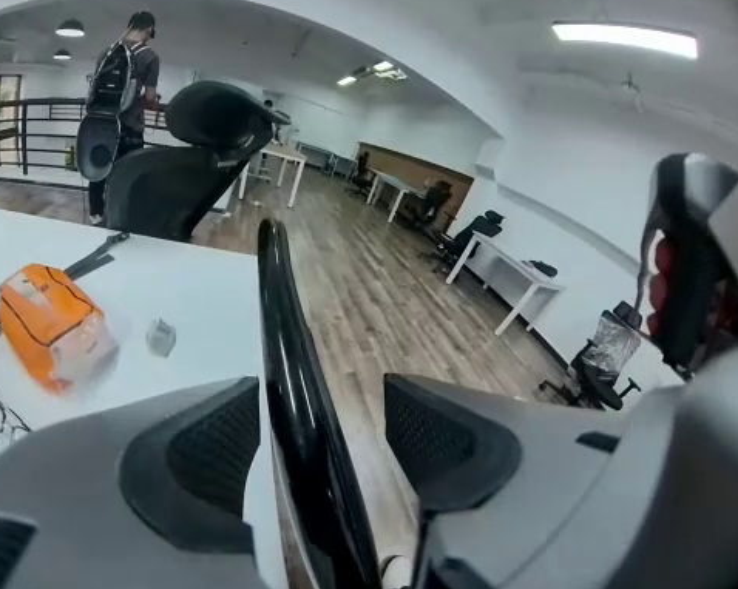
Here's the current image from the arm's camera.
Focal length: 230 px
Input: what depth is the black office chair at x=193, y=164 at
(Unit: meters)
Output: 0.35 metres.
Input: Now find how far pixel x=284, y=82 is from pixel x=186, y=179. (Unit: meters)
Output: 6.04 metres.
Input: From this vantage point, how far off is pixel x=508, y=114 (meters)?
Output: 2.66 metres.
Input: Does pixel x=284, y=82 or pixel x=255, y=338 sit farther from the camera?
Output: Pixel x=284, y=82.
